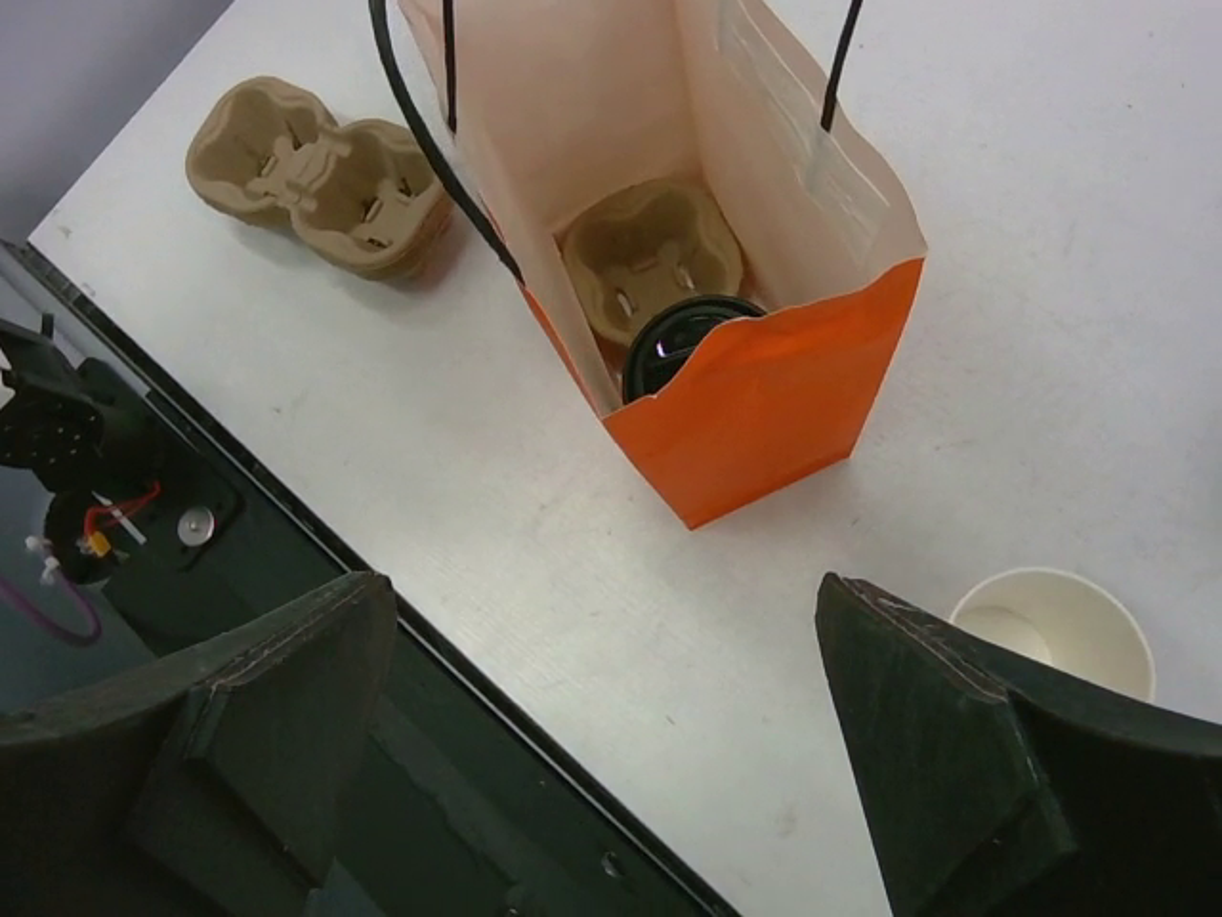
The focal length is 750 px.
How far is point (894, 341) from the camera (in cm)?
28.6
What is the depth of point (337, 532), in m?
0.532
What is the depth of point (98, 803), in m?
0.062
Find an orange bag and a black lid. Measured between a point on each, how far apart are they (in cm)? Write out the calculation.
Orange bag: pixel (592, 100), depth: about 39.8 cm
Black lid: pixel (663, 344), depth: about 37.5 cm
Offset in the image plane: about 13.9 cm
Depth offset = 39.8 - 37.5 = 2.3 cm
Distance = sqrt(offset in the image plane^2 + depth offset^2) = sqrt(13.9^2 + 2.3^2) = 14.1 cm
